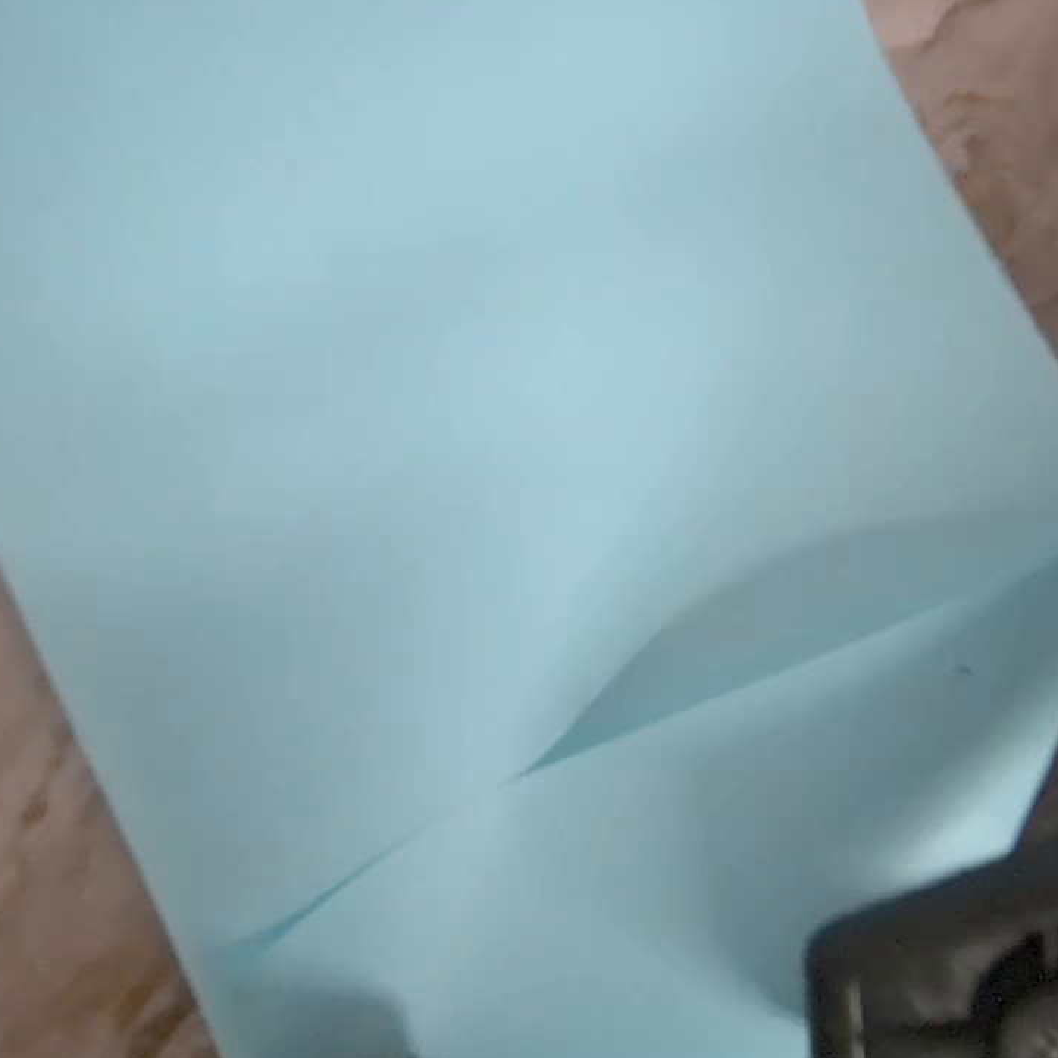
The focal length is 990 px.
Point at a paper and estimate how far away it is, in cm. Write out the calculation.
Location: (559, 507)
Endpoints: (36, 637), (967, 220)
Span in the image = sqrt((967 - 36)^2 + (637 - 220)^2) = 1020 px
Actual span ≈ 10.3 cm
Depth = focal length * actual span / span in the image = 990 * 10.3 / 1020 = 10.0 cm
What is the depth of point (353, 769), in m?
0.093
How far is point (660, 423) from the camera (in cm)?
9.9
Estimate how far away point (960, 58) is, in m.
0.106
